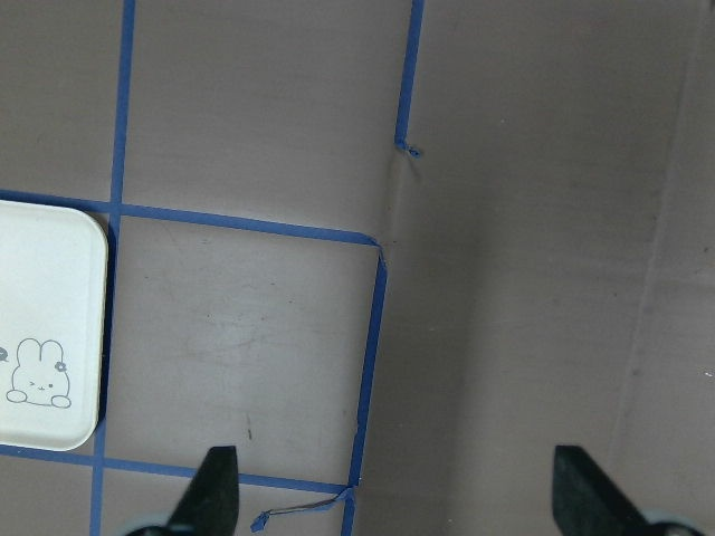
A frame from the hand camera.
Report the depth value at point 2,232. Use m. The camera is 0.456m from point 2,232.
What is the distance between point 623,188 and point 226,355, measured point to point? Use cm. It's about 38.6cm.
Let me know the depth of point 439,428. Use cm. Around 48.5cm.
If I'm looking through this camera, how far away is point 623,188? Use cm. About 45.7cm.
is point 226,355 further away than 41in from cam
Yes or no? no
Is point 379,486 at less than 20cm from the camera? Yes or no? no
